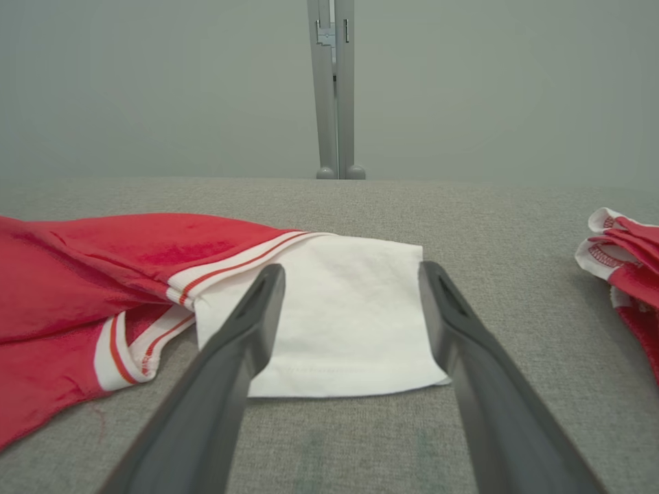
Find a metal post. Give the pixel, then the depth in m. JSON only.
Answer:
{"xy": [333, 90], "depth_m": 0.521}

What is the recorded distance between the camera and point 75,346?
181mm

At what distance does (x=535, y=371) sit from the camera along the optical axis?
0.170 metres

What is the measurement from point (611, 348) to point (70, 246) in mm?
309

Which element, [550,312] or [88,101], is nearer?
[550,312]

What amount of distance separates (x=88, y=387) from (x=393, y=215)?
0.774ft

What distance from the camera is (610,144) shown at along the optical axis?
0.535 m

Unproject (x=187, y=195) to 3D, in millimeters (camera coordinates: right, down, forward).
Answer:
(-143, -51, 345)

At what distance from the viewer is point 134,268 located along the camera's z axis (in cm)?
18.3

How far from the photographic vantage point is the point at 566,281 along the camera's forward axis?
222mm

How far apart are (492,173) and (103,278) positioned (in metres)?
0.585

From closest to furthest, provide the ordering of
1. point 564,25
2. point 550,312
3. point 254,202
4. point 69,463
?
1. point 69,463
2. point 550,312
3. point 254,202
4. point 564,25

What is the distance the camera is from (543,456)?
0.054 metres

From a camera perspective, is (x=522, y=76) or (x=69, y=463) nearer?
(x=69, y=463)

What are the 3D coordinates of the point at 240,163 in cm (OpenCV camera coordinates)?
(-15.6, -14.6, 59.9)

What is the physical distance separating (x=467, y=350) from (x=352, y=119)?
0.520 metres

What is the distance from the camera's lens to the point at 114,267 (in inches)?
7.17

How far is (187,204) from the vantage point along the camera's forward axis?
0.329m
